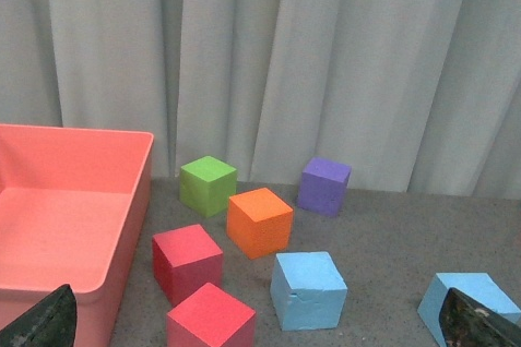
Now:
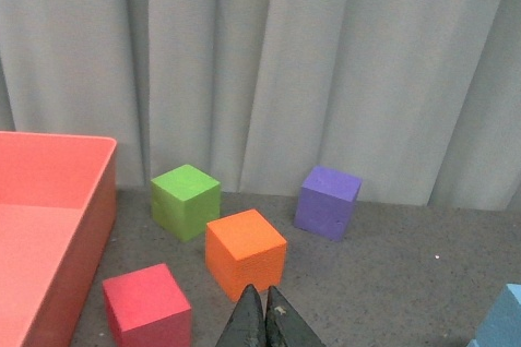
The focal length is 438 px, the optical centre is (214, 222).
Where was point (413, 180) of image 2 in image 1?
[394, 169]
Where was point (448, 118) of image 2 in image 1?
[419, 116]
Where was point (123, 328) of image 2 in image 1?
[173, 265]
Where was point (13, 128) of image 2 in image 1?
[60, 128]
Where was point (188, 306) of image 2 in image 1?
[221, 251]
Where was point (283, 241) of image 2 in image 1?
[290, 210]
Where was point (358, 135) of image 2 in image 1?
[348, 132]
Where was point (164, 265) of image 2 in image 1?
[199, 225]
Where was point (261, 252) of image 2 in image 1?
[273, 217]
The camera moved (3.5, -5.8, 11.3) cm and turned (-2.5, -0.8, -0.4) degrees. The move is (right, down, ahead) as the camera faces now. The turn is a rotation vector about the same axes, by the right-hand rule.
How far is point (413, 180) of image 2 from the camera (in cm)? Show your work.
Match in image 1: (394, 169)
Lens distortion: small
With the camera's turn undone = (394, 169) rotated by (2.5, 0.8, 0.4) degrees = (403, 150)
Shift in y = 150 - 180 = -30 px
Pixels from centre = 150 - 222 = -72 px
Depth = (focal length × move down - pixels from centre × move ahead) / shift = (438 × (-5.8) - (-72) × 11.3) / (-30) = (-2540.4 - (-813.6)) / (-30) = -1726.8 / (-30) = 57.6 cm
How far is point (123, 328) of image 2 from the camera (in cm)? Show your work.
Match in image 1: (173, 265)
Lens distortion: small
With the camera's turn undone = (173, 265) rotated by (2.5, 0.8, 0.4) degrees = (179, 245)
Shift in y = 245 - 328 = -83 px
Pixels from centre = 245 - 222 = 23 px
Depth = (focal length × move down - pixels from centre × move ahead) / shift = (438 × (-5.8) - 23 × 11.3) / (-83) = (-2540.4 - 259.9) / (-83) = -2800.3 / (-83) = 33.7 cm
